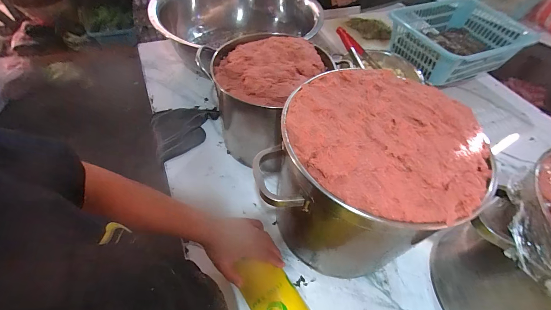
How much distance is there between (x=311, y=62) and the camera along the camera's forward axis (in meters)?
0.60

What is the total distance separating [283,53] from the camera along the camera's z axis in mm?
593

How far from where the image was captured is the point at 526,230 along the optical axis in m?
0.34

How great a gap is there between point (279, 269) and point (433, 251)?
14.61 inches

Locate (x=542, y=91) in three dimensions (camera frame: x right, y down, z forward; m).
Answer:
(1.716, -0.411, 1.692)

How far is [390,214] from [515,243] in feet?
0.68

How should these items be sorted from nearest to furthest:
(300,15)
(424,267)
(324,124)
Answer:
(324,124)
(424,267)
(300,15)

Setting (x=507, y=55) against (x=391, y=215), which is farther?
(x=507, y=55)

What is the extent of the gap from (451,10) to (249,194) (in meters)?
1.12

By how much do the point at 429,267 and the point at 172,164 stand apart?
65.4 cm

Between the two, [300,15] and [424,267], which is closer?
[424,267]

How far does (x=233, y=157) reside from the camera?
0.70m

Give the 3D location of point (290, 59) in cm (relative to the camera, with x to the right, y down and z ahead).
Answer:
(3.3, -21.1, 58.0)

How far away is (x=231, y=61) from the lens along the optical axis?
0.60 metres

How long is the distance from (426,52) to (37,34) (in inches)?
97.20

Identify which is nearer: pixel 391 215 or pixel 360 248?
pixel 391 215

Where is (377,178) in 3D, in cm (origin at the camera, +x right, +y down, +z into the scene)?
(11.9, 2.8, 30.7)

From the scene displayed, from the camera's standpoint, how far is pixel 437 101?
0.41 meters

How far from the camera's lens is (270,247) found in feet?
1.60

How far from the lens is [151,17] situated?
0.82 m

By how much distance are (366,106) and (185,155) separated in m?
0.51

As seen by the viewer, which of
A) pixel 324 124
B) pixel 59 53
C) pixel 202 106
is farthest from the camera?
pixel 59 53

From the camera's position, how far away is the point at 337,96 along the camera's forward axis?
0.40 metres
